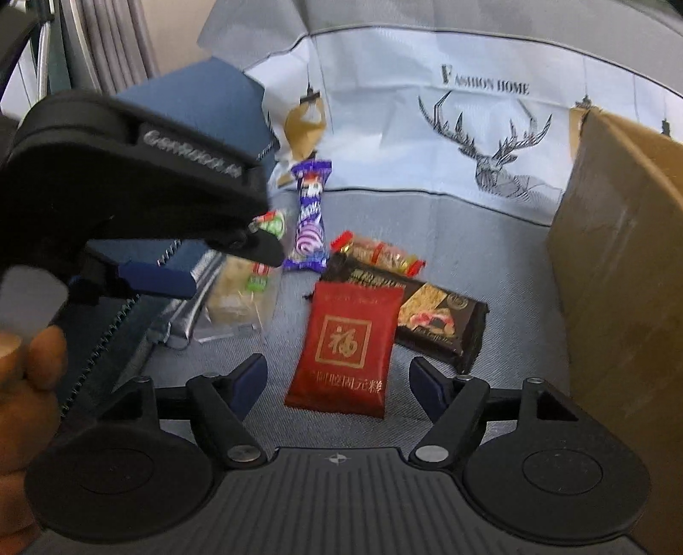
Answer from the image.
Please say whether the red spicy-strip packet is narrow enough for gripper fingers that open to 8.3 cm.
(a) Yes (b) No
a

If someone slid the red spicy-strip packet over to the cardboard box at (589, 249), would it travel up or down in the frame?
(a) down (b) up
b

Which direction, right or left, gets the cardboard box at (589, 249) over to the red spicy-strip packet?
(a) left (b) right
a

